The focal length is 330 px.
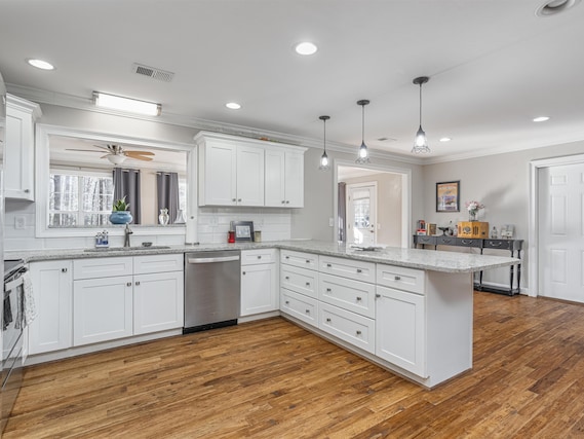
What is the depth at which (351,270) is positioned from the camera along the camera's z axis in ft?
9.56

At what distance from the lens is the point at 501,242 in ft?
16.1

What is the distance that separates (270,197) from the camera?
432 centimetres

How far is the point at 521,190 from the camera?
16.5 ft

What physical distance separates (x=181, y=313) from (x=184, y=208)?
4.27 ft

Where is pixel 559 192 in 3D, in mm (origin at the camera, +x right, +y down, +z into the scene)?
(3905, -389, 4677)

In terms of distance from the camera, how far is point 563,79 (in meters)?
2.75

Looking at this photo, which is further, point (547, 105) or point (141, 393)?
point (547, 105)

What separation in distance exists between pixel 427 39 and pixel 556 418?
8.28 feet

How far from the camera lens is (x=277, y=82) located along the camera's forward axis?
2.97 metres

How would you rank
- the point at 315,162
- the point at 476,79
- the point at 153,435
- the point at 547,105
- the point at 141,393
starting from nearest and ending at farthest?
1. the point at 153,435
2. the point at 141,393
3. the point at 476,79
4. the point at 547,105
5. the point at 315,162

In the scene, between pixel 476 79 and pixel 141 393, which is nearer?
pixel 141 393

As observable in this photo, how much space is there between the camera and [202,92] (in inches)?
127

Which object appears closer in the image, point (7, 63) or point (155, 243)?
point (7, 63)

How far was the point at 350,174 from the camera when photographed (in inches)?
316

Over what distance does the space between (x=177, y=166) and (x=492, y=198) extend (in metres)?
4.95

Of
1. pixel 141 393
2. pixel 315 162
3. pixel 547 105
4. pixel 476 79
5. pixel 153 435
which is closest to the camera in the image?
pixel 153 435

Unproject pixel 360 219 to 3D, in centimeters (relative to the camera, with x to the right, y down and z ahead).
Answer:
(172, 0, 821)

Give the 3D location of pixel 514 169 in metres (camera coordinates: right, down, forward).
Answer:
(3.53, -0.80, 5.11)

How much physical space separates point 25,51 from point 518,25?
3.38 m

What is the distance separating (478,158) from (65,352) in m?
6.25

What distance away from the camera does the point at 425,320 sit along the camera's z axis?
7.37ft

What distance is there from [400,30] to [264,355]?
2.74 metres
